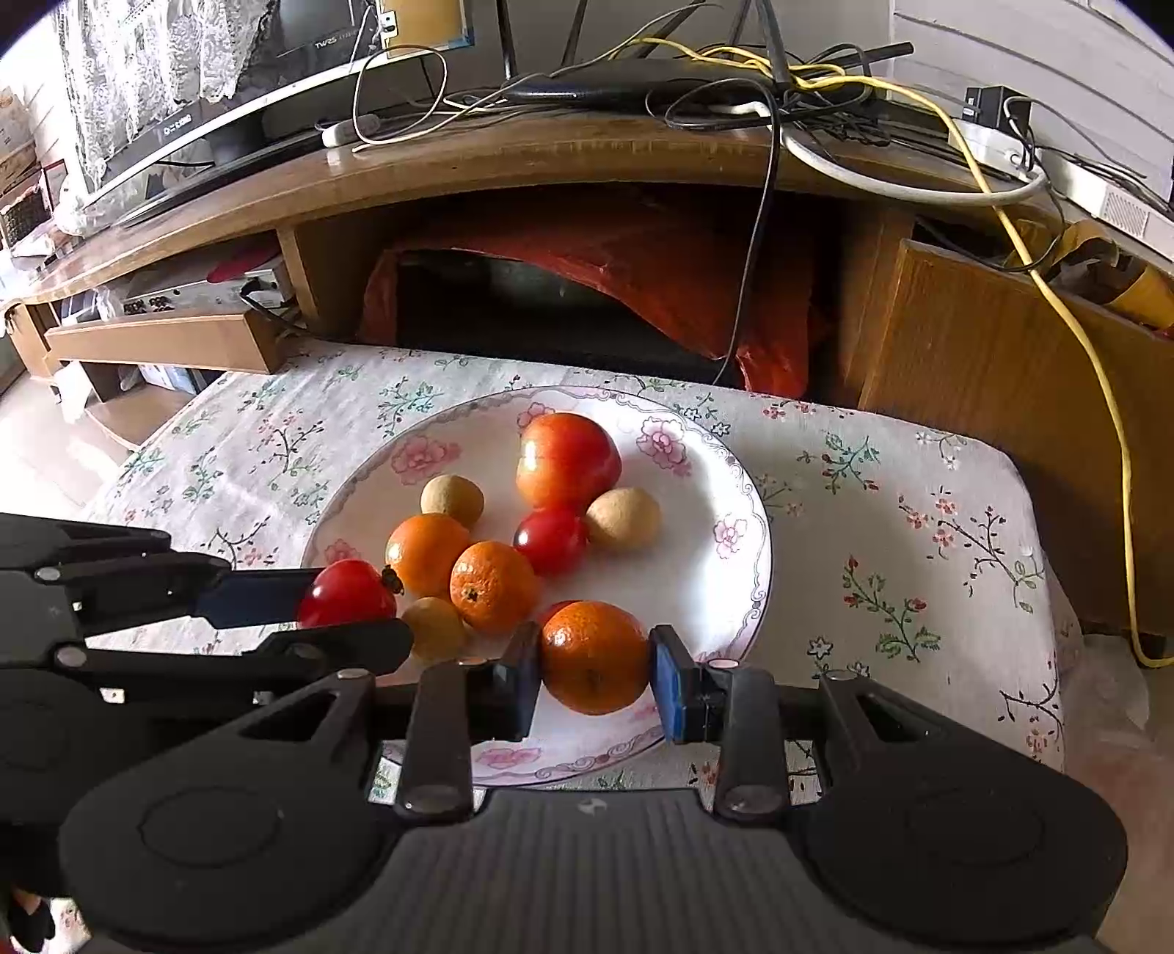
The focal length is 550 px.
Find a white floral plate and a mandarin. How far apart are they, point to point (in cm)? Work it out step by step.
White floral plate: at (726, 529), depth ≈ 20.0 cm
Mandarin: at (596, 657), depth ≈ 12.5 cm
Difference across the image ≈ 5.6 cm
Depth difference = 20.0 − 12.5 = 7.5 cm
Distance = √(difference across the image² + depth difference²) = √(5.6² + 7.5²) = 9.4 cm
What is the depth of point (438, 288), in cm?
39.3
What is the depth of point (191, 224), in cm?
28.2
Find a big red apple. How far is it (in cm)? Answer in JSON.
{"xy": [566, 459], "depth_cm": 20.7}
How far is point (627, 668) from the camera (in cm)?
12.6
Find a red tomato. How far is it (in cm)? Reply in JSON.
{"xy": [346, 593], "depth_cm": 15.7}
